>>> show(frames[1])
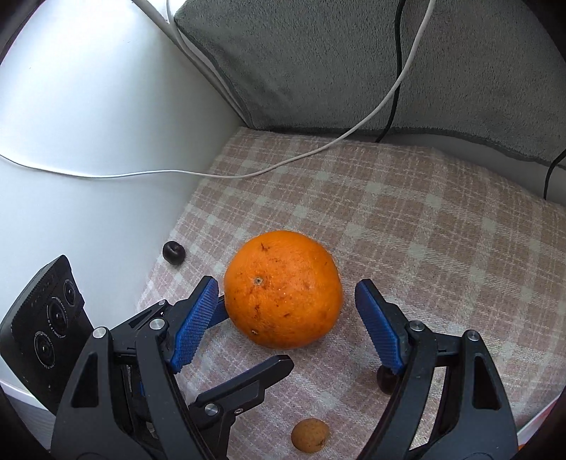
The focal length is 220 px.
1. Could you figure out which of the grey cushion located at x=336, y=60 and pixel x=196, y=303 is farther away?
The grey cushion located at x=336, y=60 is further.
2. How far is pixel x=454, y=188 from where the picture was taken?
About 12.3 centimetres from the camera.
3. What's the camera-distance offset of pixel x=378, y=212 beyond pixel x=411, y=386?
My estimate is 10.6 centimetres.
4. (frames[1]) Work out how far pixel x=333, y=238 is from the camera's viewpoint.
I'd estimate 15.7 centimetres.
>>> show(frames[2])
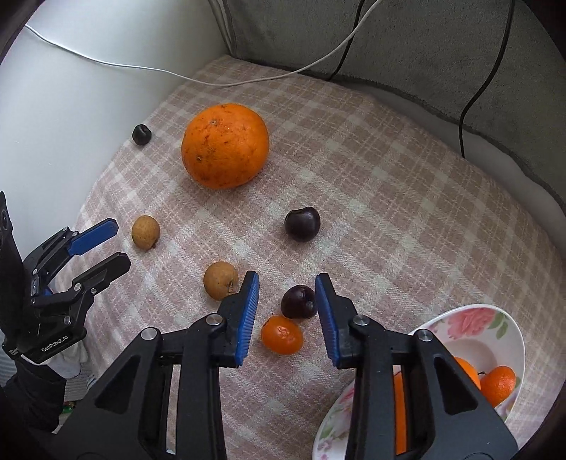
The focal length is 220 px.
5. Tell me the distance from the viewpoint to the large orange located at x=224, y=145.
13.9 centimetres or so.
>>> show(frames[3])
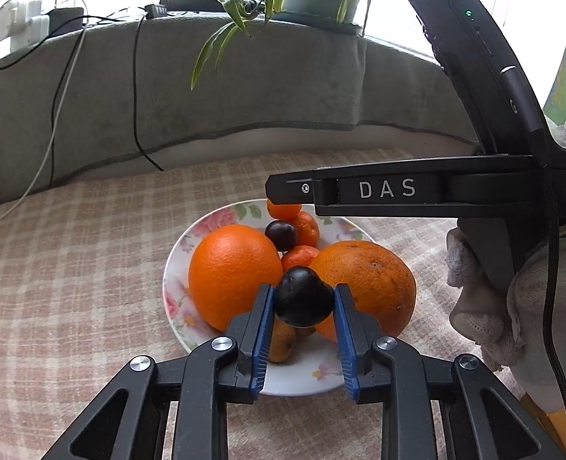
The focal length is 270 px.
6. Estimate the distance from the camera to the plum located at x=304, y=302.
Roughly 10.8 centimetres from the viewpoint.
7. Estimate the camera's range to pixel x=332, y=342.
It's 17.8 centimetres away.
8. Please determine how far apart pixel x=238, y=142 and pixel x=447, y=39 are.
They're about 33.1 centimetres apart.
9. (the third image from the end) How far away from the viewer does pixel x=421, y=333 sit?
It's roughly 6.4 centimetres from the lens.
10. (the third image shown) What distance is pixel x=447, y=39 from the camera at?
About 7.2 centimetres.
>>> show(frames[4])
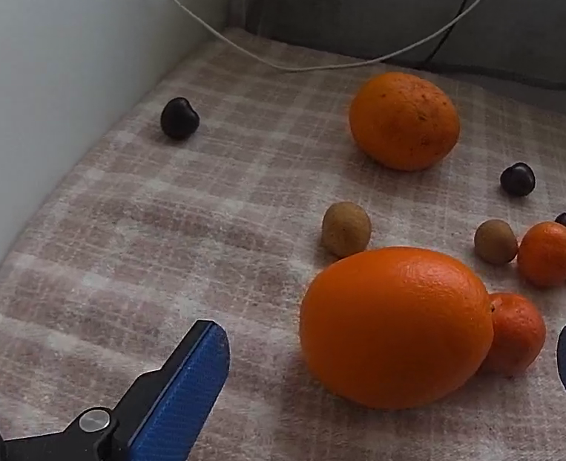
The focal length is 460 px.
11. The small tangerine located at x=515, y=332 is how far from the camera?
Maybe 17.3 centimetres.
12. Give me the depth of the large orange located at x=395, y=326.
Approximately 14.8 centimetres.
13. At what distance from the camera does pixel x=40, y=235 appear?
Roughly 23.7 centimetres from the viewpoint.
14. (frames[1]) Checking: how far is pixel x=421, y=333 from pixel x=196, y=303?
I get 9.5 centimetres.
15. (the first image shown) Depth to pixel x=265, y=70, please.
Somewhere near 17.9 centimetres.
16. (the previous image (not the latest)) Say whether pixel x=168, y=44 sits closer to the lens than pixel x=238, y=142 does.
Yep.
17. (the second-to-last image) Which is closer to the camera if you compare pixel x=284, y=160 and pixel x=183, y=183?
The closer one is pixel x=183, y=183.
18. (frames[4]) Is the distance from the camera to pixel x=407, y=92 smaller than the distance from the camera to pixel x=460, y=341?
Nope.
